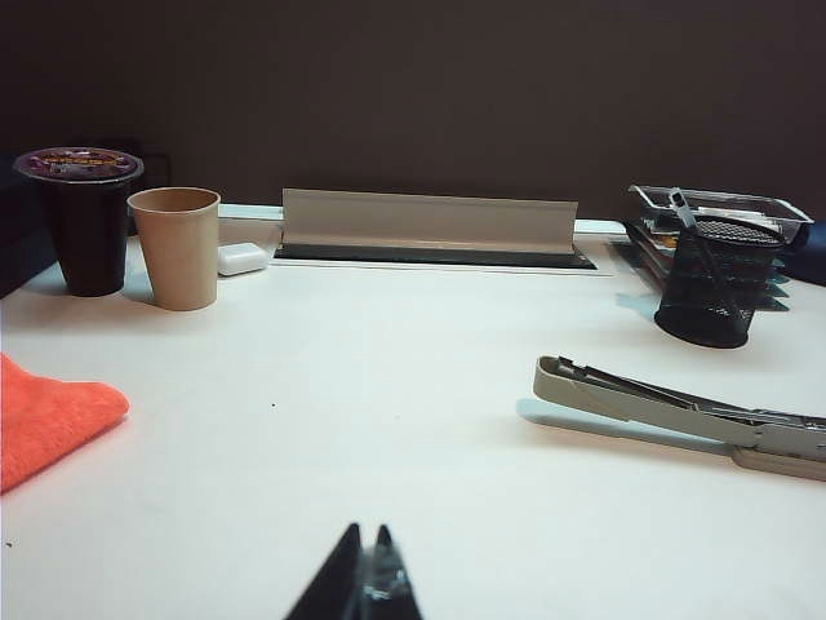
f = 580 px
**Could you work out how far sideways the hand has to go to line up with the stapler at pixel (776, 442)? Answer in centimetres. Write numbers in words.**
right by twenty-three centimetres

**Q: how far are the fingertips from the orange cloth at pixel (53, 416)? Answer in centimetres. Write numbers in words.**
thirty-three centimetres

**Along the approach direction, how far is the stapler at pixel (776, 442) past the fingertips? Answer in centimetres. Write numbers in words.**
twenty-three centimetres

